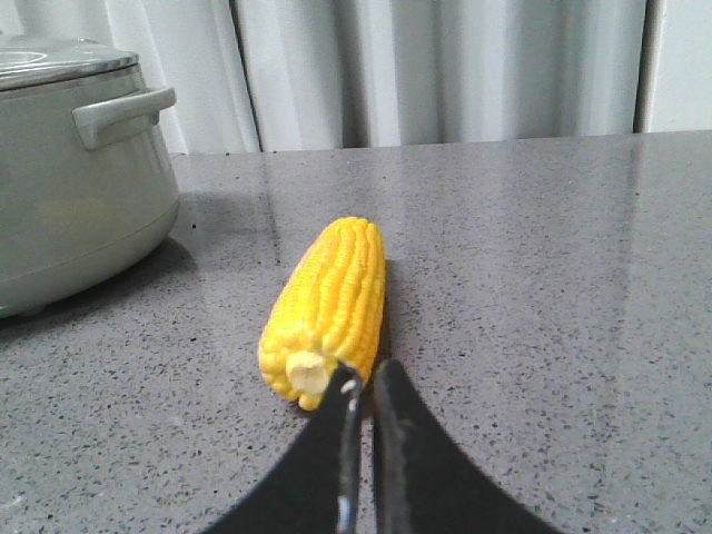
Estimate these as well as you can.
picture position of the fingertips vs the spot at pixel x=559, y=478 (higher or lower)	Higher.
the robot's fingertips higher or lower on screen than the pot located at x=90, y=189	Lower.
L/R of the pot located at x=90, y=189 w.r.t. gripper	Left.
